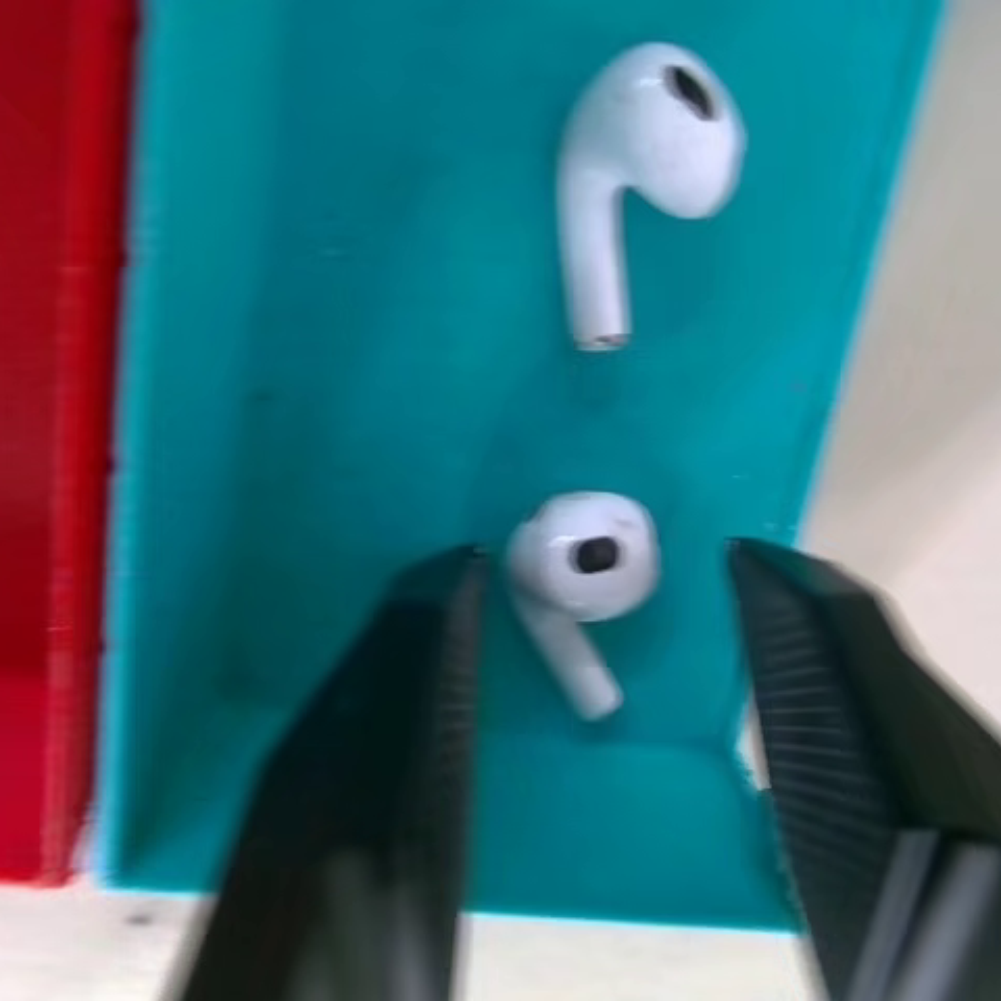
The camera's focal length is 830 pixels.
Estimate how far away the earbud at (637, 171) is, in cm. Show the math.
True size ≈ 3.0 cm
Endpoints: (563, 275), (710, 70)
Size in the image = sqrt((710 - 563)^2 + (275 - 70)^2) = 252 px
Distance from the camera = focal length * true size / size in the image = 830 * 3.0 / 252 = 9.9 cm
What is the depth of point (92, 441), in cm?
7.9
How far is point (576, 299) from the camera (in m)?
0.109
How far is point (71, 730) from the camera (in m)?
0.085
